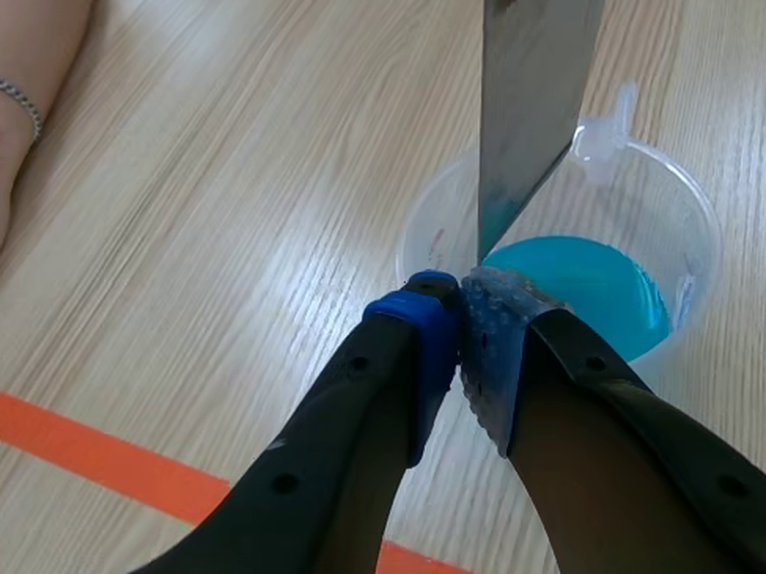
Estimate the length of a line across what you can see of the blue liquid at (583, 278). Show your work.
Actual size ≈ 6.4 cm
Edges: (527, 240), (667, 336)
Apparent size = √((667 − 527)² + (336 − 240)²) = 170 px
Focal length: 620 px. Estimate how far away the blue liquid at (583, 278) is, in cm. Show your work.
Depth = focal length × actual size / apparent size = 620 × 6.4 / 170 = 23.3 cm
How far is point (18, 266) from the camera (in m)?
0.35
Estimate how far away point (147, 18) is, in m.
0.47
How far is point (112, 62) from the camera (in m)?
0.45
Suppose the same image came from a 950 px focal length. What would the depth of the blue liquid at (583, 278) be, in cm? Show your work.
Depth = focal length × actual size / apparent size = 950 × 6.4 / 170 = 35.8 cm
